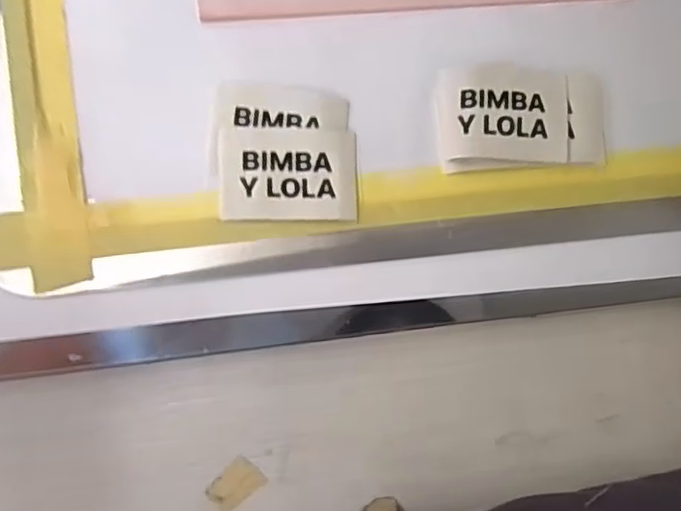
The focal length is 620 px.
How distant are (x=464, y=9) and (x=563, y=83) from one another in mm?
57

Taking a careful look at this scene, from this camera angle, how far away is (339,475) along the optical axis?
0.964 feet

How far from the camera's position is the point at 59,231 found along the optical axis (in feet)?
0.922

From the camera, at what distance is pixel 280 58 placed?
281mm

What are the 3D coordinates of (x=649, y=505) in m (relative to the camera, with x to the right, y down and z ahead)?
(0.116, 0.094, 0.216)

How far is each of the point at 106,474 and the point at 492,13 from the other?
27.7cm

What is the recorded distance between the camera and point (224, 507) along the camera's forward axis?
0.963 ft

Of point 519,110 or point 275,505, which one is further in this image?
point 275,505

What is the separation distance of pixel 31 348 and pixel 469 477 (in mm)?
202

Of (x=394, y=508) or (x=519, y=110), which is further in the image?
(x=394, y=508)

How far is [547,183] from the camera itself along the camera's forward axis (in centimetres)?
27.6

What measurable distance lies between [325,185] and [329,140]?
0.066ft

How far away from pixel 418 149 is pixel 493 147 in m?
0.034

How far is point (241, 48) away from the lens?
0.282m

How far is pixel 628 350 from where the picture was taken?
28.5cm

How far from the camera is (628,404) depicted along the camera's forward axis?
28.1 centimetres

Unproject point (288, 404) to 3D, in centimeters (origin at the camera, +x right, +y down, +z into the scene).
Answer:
(-2.4, 7.1, 30.0)

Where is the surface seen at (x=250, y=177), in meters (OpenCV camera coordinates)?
(-0.037, -0.033, 0.278)

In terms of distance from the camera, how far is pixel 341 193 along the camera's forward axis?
0.276m

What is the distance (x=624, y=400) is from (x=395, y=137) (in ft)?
0.545
